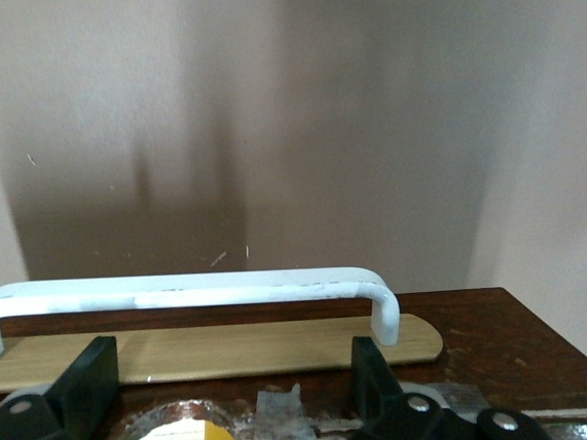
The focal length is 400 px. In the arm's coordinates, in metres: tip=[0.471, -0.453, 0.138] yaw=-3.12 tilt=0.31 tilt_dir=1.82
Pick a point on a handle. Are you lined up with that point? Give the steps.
Handle: pixel (176, 291)
Going straight down, the gripper lands at: (236, 348)
Offset right in the image ~ -0.020 m
Offset up in the image ~ 0.032 m
Image right, in the arm's axes = (cos(yaw), sin(yaw)) = (cos(-3.12), sin(-3.12)) = (-1.000, -0.022)
Image up, in the arm's axes = (-sin(yaw), cos(yaw)) = (0.022, -1.000)
Move = offset right * image right + offset up * image up = -0.020 * (-1.000, -0.022) + 0.032 * (0.022, -1.000) = (0.021, -0.032) m
New position = tip + move = (0.471, -0.453) + (0.021, -0.032) = (0.492, -0.485) m
Length of the move = sqrt(0.021**2 + (-0.032)**2) = 0.038 m
Lined up (within 0.02 m)? 0.038 >= 0.02, so no
